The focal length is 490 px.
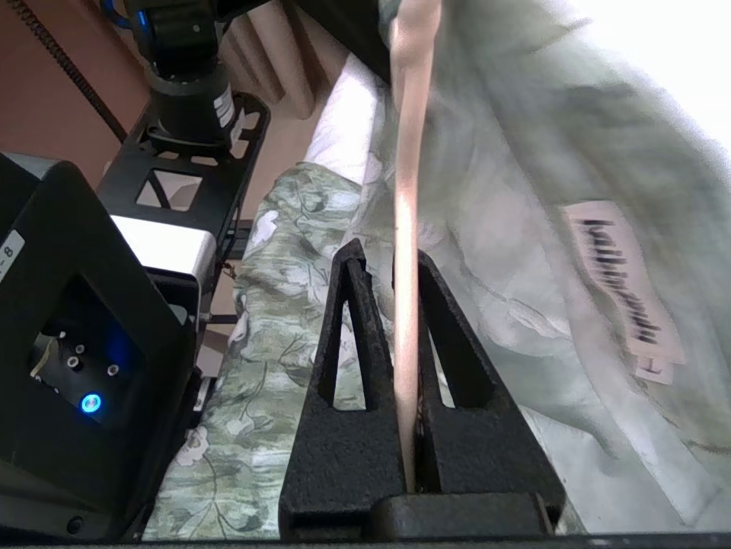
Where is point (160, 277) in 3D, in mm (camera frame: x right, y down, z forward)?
(-195, 3, 459)

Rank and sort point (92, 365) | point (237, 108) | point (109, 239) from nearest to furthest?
1. point (109, 239)
2. point (92, 365)
3. point (237, 108)

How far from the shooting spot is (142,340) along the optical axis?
35.9 cm

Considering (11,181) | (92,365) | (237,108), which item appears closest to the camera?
(11,181)

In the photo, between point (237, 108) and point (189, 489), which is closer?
point (189, 489)

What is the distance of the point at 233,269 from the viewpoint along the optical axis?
1.677ft

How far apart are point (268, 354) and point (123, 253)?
0.418 feet

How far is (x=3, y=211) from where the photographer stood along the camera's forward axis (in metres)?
0.214

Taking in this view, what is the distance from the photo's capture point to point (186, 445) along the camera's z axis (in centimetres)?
36.0

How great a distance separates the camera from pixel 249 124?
0.585m

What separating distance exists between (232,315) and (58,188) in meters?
0.260

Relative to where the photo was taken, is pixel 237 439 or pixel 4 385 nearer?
pixel 4 385

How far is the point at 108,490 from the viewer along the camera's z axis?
1.109 feet

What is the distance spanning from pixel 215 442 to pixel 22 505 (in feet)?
0.477

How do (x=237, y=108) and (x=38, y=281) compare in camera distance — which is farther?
(x=237, y=108)

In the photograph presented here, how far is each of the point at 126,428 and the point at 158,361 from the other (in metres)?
0.057

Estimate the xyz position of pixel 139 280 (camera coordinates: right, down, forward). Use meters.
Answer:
(-0.159, 0.005, 0.340)

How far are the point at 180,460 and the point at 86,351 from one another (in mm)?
150

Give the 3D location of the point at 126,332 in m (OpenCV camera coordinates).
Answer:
(-0.167, 0.040, 0.335)

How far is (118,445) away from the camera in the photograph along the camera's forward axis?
0.345 m

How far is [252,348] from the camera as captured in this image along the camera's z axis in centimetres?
38.5

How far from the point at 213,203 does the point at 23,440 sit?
31.2cm

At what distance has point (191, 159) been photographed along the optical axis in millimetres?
545
